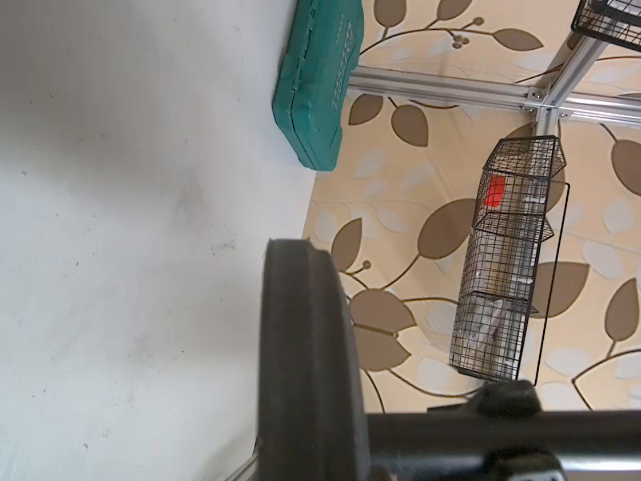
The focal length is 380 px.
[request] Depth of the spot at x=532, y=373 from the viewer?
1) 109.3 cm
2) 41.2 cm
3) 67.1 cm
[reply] 3) 67.1 cm
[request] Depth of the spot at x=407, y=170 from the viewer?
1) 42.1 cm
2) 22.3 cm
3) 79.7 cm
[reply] 3) 79.7 cm
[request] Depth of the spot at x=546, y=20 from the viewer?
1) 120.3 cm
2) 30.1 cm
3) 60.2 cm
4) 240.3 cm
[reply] 3) 60.2 cm
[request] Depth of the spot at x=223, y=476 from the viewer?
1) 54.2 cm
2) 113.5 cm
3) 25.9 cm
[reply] 1) 54.2 cm
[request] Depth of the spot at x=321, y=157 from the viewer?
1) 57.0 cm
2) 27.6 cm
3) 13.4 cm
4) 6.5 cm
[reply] 1) 57.0 cm
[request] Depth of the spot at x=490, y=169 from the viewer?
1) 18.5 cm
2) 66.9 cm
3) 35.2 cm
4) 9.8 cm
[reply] 2) 66.9 cm
